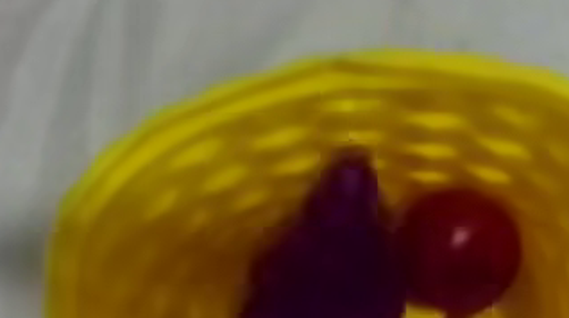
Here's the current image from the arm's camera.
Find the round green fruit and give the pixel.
I can't see the round green fruit here.
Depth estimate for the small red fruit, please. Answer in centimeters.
The small red fruit sits 25.9cm from the camera.
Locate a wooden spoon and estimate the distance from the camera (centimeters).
I don't see any wooden spoon in this image.
